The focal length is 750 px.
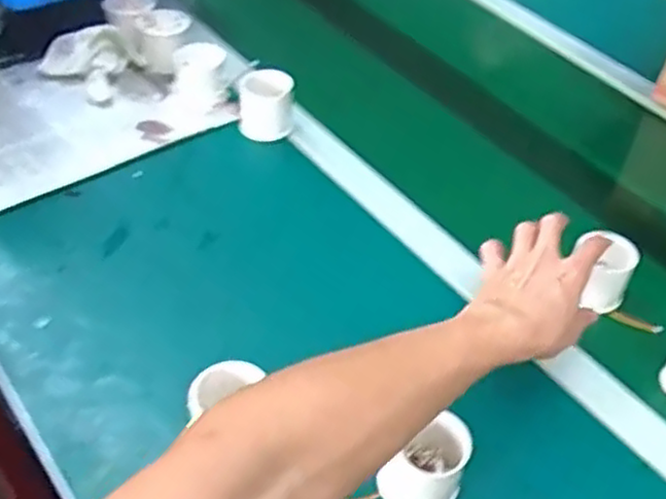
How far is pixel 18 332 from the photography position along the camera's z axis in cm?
58.3

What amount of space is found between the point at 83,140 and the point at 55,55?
116 millimetres

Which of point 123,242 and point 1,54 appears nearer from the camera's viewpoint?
point 123,242

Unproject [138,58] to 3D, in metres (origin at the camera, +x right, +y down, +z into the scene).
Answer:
(-0.207, -0.204, 0.817)

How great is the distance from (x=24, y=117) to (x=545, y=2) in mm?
770

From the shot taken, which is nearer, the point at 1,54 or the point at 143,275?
the point at 143,275

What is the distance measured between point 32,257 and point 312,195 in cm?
25.3

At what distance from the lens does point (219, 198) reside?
701mm

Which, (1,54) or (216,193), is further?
(1,54)

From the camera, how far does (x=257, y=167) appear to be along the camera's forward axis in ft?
2.41

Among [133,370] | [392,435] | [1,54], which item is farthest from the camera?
[1,54]

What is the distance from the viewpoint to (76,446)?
52.6 centimetres

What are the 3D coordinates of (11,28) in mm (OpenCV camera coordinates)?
(-339, -234, 820)

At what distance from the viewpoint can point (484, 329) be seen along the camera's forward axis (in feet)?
1.51

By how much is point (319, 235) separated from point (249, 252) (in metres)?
0.07

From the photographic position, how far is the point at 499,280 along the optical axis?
0.55 metres

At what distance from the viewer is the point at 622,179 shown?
3.153 feet

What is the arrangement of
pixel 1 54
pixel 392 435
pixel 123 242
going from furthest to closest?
1. pixel 1 54
2. pixel 123 242
3. pixel 392 435

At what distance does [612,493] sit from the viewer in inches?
20.11

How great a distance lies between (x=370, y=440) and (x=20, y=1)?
64.9 centimetres

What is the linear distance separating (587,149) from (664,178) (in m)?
0.17

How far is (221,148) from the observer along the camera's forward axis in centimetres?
74.6

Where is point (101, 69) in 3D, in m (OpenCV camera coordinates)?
(-0.238, -0.186, 0.794)
